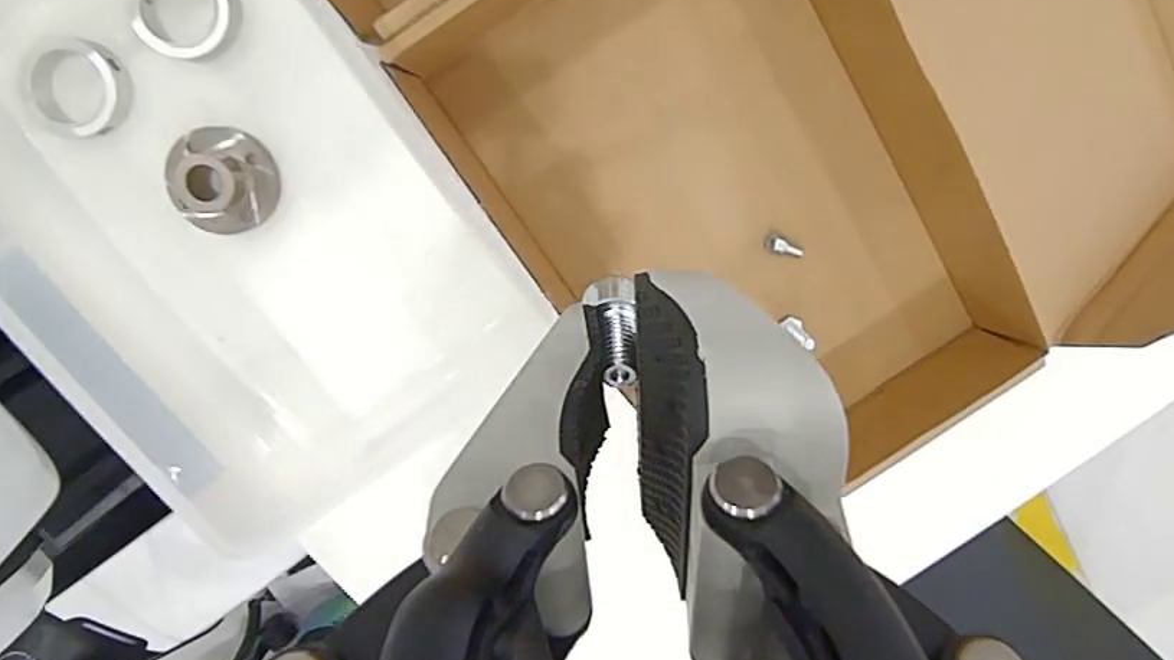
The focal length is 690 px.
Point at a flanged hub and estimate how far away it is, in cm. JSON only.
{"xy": [216, 176], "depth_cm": 35.3}
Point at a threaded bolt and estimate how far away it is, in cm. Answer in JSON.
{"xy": [608, 322], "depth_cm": 12.7}
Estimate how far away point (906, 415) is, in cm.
40.8
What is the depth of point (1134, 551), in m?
1.508
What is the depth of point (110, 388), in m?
0.312
